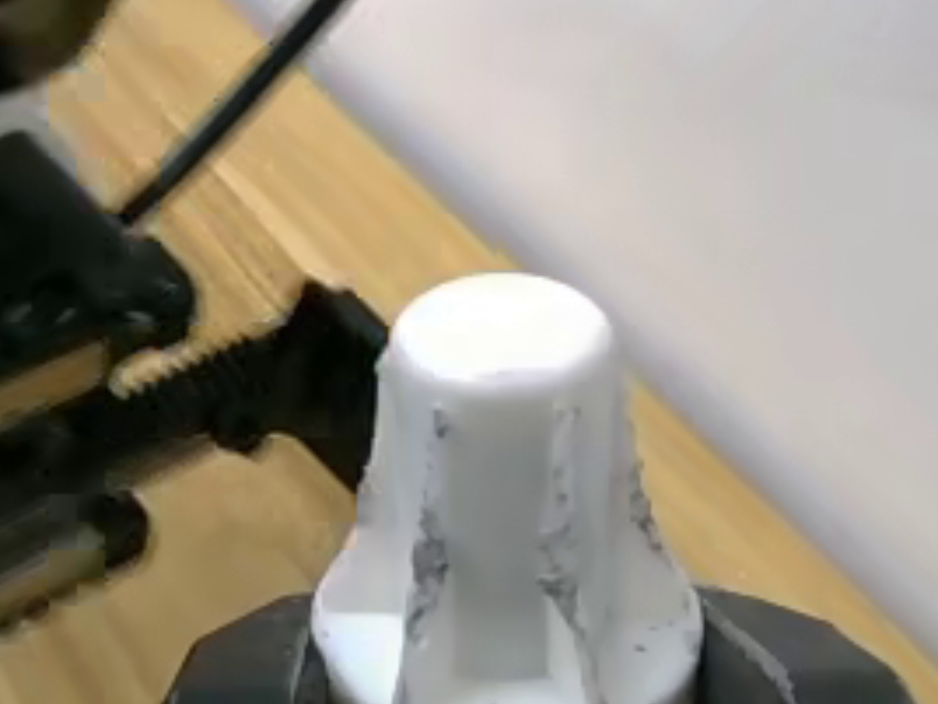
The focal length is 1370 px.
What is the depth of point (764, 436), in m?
0.382
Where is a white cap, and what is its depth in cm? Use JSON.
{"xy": [505, 607], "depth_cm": 8.4}
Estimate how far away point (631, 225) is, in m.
0.410
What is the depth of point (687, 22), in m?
0.336
